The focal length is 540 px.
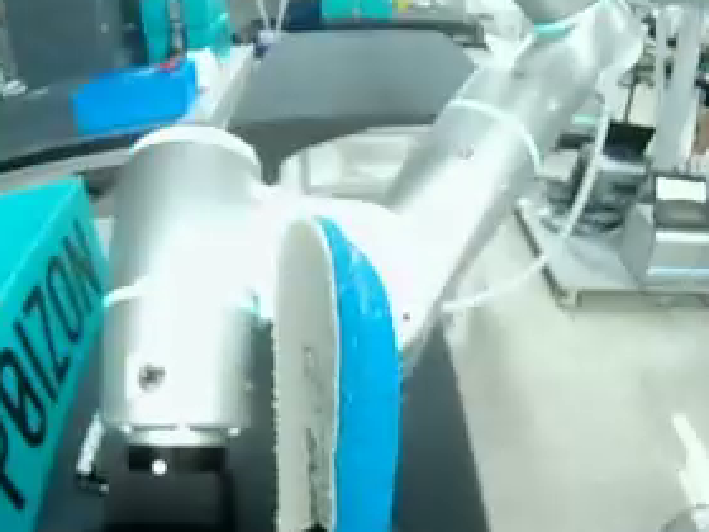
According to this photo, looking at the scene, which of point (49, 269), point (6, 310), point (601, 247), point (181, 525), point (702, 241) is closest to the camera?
point (181, 525)

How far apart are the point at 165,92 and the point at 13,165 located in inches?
18.41

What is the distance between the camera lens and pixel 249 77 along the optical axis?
5.105 feet

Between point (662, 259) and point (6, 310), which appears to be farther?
point (662, 259)

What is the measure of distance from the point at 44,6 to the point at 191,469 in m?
1.640

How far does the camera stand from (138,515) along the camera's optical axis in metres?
0.250

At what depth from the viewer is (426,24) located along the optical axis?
106.23 inches

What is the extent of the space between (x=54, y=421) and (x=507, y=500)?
109.2cm

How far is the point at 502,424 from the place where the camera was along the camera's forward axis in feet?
4.589

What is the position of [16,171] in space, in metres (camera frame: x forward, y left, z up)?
(1.243, 0.916, 0.291)

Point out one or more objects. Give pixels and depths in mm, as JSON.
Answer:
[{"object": "blue insole", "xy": [345, 404], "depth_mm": 90}]

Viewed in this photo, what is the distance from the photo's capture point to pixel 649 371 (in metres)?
1.572

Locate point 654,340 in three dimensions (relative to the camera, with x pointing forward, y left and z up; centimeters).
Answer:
(169.7, -107.9, -23.6)

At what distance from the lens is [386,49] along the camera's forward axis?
76.37 inches

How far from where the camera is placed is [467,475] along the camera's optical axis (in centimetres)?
42.6

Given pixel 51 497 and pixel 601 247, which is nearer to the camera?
pixel 51 497

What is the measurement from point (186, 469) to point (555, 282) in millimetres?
1776

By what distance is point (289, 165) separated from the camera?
121.9cm
